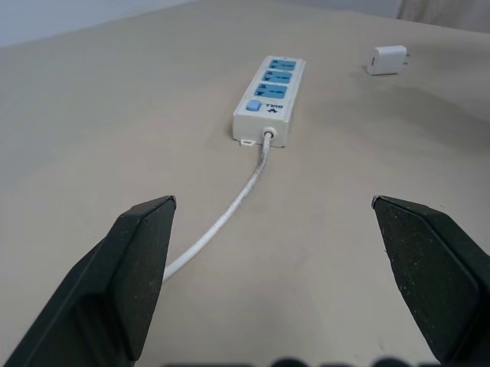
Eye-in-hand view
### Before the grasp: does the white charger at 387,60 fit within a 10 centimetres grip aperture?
yes

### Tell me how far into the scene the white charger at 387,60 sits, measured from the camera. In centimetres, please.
The white charger at 387,60 appears at a camera distance of 43.9 centimetres.

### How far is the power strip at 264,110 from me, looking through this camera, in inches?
In camera coordinates, the power strip at 264,110 has a depth of 11.6 inches.

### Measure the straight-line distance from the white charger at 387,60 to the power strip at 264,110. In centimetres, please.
Between the white charger at 387,60 and the power strip at 264,110, the distance is 26.2 centimetres.

